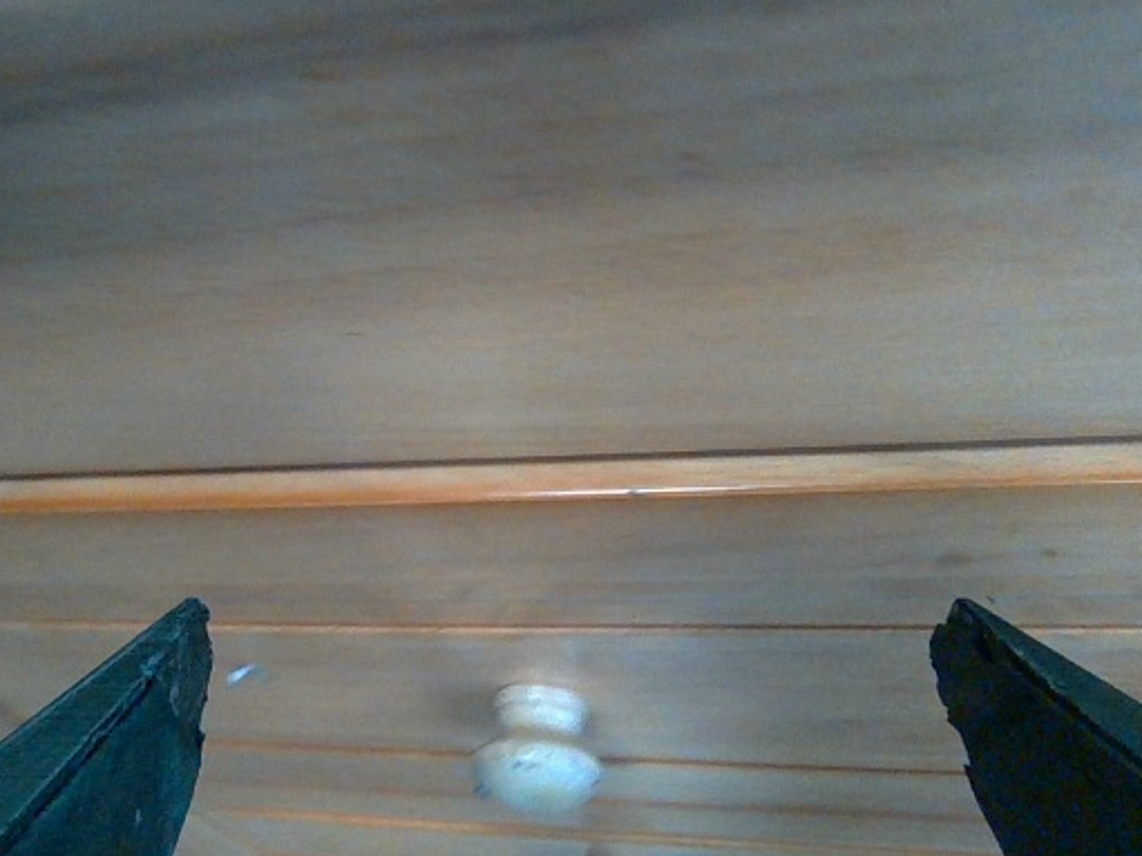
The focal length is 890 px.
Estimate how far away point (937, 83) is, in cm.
6.7
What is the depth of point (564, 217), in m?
0.082
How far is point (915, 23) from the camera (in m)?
0.064
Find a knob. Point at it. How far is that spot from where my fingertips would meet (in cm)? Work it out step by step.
Where the fingertips would meet: pixel (553, 621), depth ≈ 10.0 cm
Knob: pixel (535, 767), depth ≈ 15.9 cm
Ahead = object depth - fingertip depth = 15.9 - 10.0 = 5.9 cm
Right of the fingertips ≈ 0.1 cm
Down from the fingertips ≈ 4.0 cm
Distance = √(ahead² + right² + down²) = √(5.9² + 0.1² + 4.0²) = 7.1 cm
